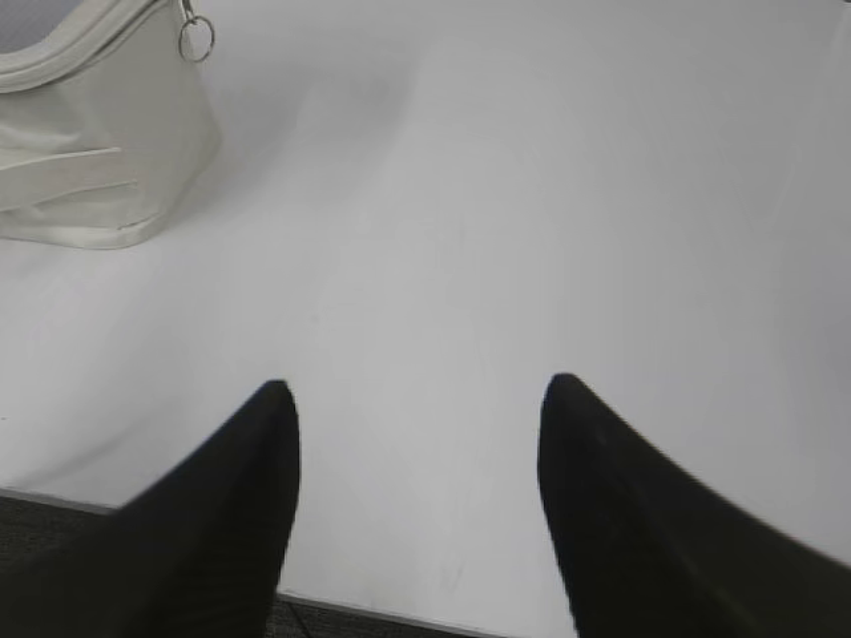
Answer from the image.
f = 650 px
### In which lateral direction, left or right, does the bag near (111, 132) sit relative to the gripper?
Left

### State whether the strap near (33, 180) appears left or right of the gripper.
Left

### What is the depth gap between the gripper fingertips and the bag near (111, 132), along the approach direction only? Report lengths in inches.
10.6 in

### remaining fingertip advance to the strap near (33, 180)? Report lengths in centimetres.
27.3 cm

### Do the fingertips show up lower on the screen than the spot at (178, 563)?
No

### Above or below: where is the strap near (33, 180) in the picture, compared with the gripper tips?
Above

